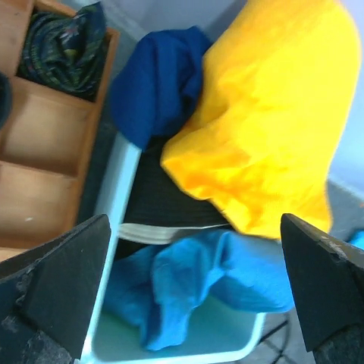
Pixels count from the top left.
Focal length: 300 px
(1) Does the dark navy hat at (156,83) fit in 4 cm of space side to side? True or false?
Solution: false
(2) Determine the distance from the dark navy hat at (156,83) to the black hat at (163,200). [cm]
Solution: approx. 10.4 cm
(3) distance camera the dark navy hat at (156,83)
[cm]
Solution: approx. 24.0 cm
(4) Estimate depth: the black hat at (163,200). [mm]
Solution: approx. 277 mm
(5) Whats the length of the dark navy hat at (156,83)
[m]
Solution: approx. 0.114 m
